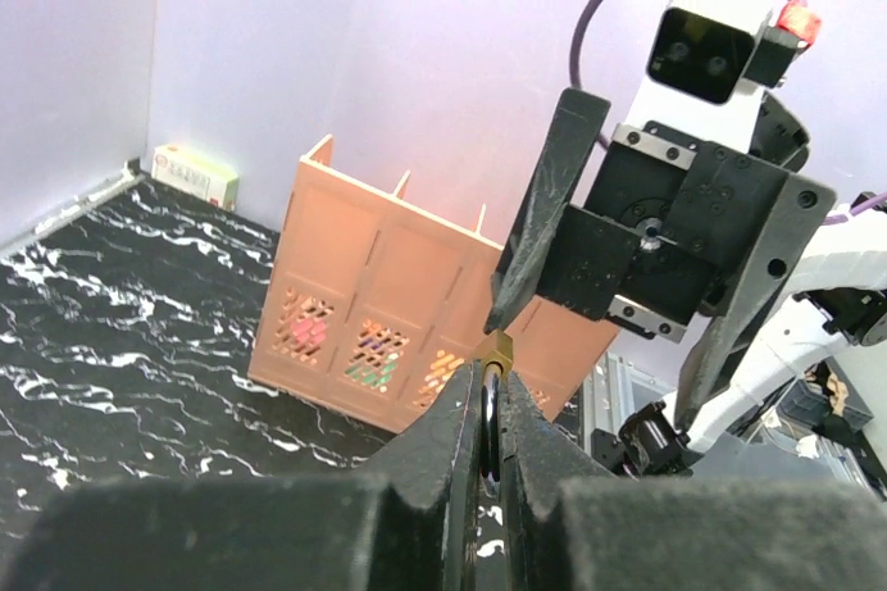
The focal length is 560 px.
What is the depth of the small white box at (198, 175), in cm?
77.0
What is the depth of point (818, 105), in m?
0.70
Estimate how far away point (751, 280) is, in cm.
22.7
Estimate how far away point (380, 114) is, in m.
0.76
